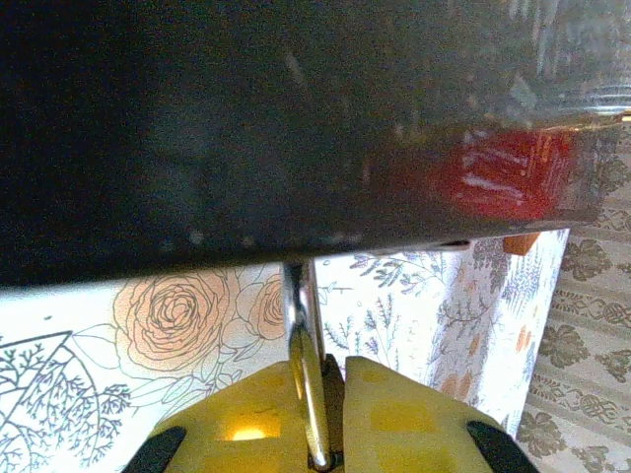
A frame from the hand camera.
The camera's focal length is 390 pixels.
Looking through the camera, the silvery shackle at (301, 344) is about 0.07 m away.
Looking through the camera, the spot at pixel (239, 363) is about 0.14 m away.
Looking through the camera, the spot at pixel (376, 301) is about 0.20 m away.
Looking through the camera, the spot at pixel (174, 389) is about 0.12 m away.
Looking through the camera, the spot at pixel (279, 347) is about 0.15 m away.
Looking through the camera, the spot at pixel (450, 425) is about 0.06 m away.
